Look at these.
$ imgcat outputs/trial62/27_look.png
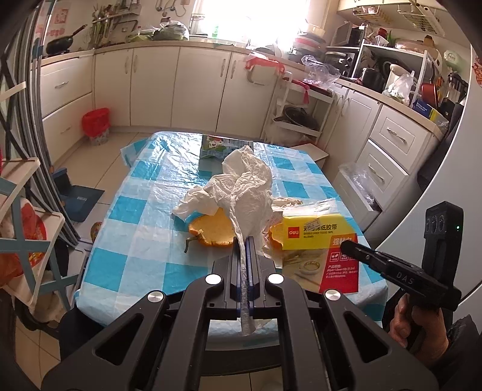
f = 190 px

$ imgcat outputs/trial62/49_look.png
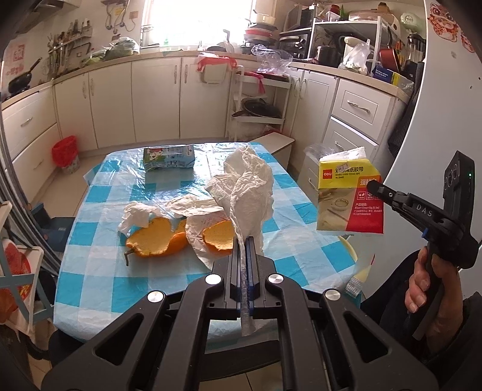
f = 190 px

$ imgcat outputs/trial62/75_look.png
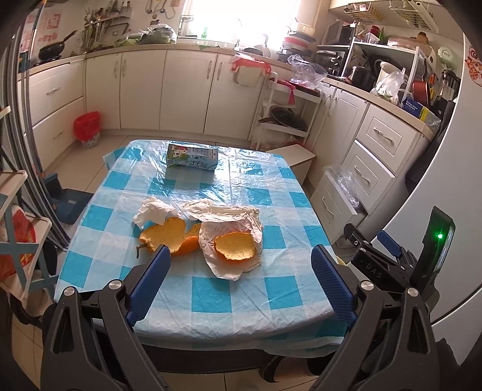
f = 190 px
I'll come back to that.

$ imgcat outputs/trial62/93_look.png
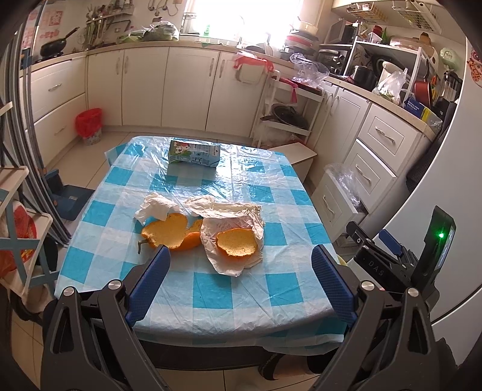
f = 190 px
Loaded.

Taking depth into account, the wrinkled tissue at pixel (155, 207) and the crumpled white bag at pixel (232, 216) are 12.9 cm apart.
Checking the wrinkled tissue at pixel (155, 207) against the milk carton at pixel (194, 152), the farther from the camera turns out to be the milk carton.
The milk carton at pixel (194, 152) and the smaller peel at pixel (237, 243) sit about 23.7 cm from each other.
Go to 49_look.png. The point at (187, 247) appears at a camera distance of 27.0 cm.
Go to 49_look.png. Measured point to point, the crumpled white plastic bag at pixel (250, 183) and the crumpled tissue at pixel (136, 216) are 20.3 cm apart.
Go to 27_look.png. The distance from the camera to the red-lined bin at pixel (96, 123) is 99.0 cm.
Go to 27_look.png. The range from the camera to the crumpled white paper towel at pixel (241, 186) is 13.9 cm.
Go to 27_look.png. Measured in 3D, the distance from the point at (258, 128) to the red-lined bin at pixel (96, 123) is 127.7 cm.
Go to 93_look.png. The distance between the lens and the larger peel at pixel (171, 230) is 28.0 cm.
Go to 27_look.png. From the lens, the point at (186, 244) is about 22.9 cm away.
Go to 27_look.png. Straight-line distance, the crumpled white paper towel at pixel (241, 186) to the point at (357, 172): 92.0 cm.
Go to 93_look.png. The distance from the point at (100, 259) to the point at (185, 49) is 135.2 cm.
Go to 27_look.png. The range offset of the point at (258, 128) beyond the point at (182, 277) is 120.8 cm.
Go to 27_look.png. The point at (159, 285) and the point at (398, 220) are 109.0 cm apart.
